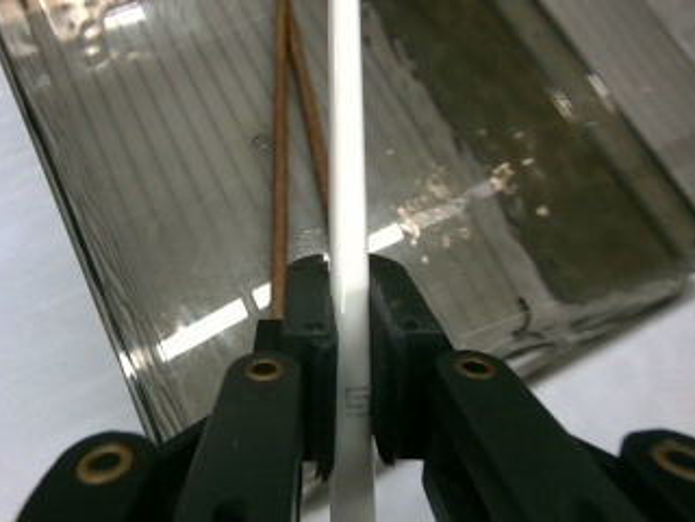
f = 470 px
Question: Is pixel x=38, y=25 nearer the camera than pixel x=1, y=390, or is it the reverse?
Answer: Pixel x=1, y=390.

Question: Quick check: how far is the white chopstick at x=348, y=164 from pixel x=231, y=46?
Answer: 15.7 cm.

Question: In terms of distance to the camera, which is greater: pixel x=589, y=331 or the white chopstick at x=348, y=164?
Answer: Pixel x=589, y=331.

